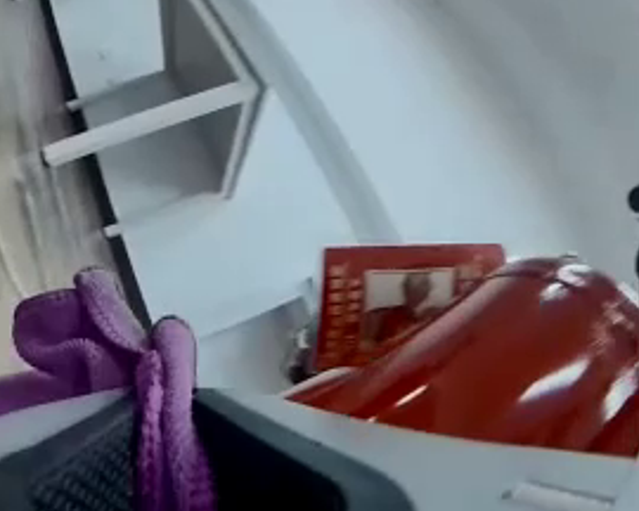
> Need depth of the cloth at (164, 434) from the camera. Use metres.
0.088 metres.
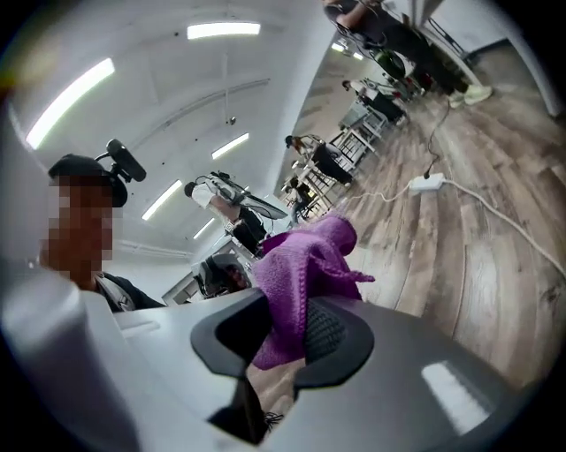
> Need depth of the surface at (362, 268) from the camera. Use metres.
0.601 metres.
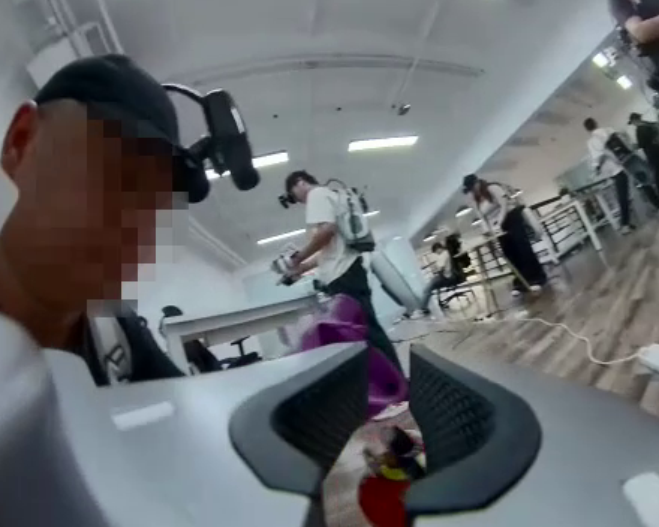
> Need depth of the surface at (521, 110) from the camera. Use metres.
2.087 metres.
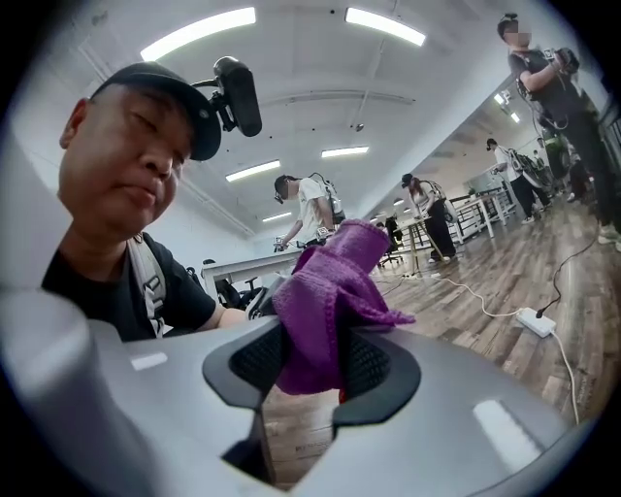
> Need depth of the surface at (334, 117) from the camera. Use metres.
2.829 metres.
